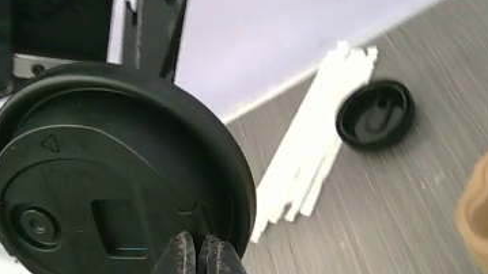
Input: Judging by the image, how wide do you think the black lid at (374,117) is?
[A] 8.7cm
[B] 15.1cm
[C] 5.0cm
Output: [A]
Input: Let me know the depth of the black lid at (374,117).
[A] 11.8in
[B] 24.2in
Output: [B]
